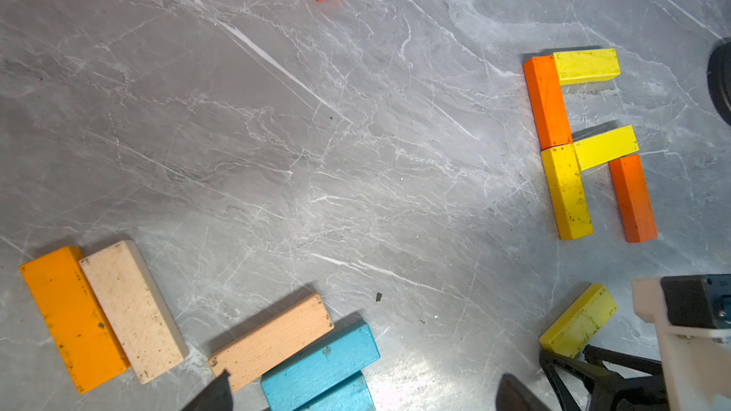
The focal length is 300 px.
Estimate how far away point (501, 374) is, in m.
0.287
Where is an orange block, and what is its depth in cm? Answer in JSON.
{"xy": [626, 168], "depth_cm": 33.2}
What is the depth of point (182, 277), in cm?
22.7
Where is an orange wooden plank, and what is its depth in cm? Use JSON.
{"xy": [81, 331], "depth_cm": 19.7}
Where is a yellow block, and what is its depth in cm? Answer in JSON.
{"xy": [593, 309], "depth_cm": 30.4}
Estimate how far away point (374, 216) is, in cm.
26.8
